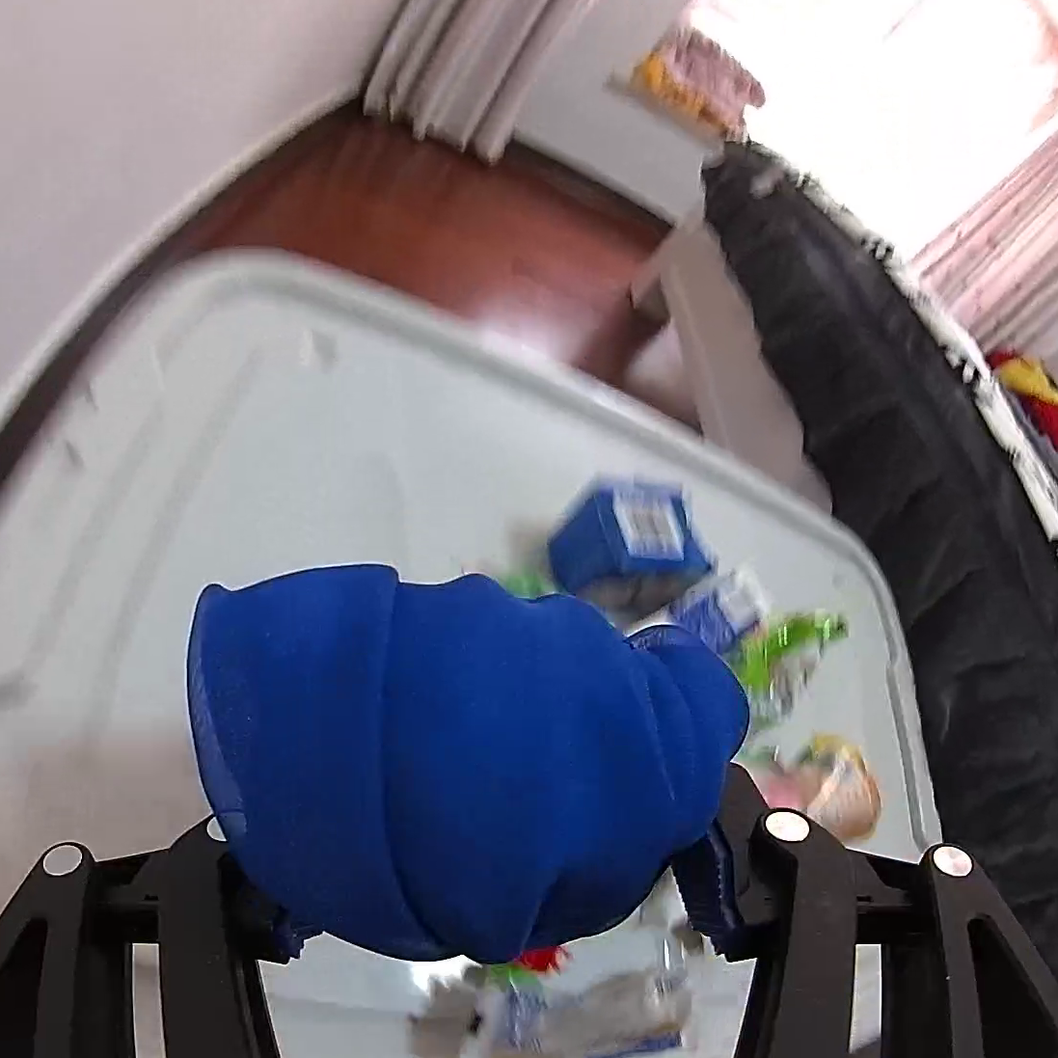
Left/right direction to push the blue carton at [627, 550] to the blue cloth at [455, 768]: left.
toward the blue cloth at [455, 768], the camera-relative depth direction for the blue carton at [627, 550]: closer
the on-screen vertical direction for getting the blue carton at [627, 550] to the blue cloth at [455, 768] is down
